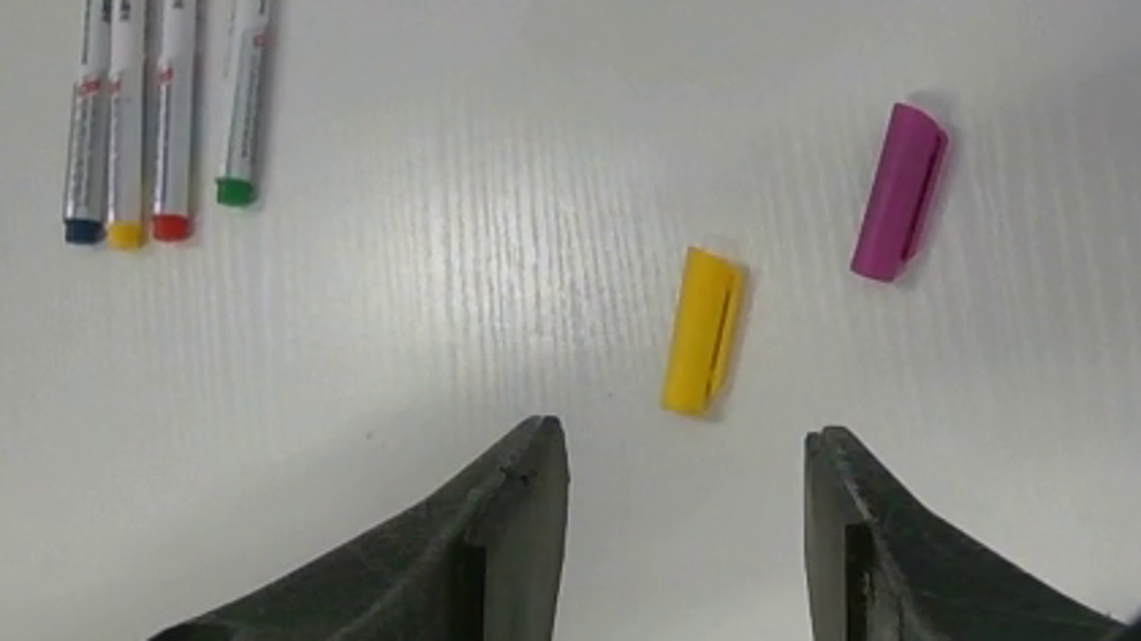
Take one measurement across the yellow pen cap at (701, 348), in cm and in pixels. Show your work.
Actual size: about 4.2 cm
Endpoints: (689, 417), (719, 254)
Size in the image = sqrt((719 - 689)^2 + (417 - 254)^2) = 166 px
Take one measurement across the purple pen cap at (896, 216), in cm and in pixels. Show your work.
Actual size: about 4.3 cm
Endpoints: (879, 281), (925, 108)
Size in the image = sqrt((925 - 879)^2 + (281 - 108)^2) = 179 px
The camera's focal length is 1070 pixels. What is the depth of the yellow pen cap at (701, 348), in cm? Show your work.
Depth = focal length * actual size / size in the image = 1070 * 4.2 / 166 = 27.1 cm
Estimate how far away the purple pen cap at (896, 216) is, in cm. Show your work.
Depth = focal length * actual size / size in the image = 1070 * 4.3 / 179 = 25.7 cm
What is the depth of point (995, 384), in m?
0.250
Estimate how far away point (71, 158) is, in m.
0.352
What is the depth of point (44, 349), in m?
0.357
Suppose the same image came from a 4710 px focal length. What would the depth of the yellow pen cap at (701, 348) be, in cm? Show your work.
Depth = focal length * actual size / size in the image = 4710 * 4.2 / 166 = 119.2 cm
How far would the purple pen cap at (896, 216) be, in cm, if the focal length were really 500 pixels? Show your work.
Depth = focal length * actual size / size in the image = 500 * 4.3 / 179 = 12.0 cm
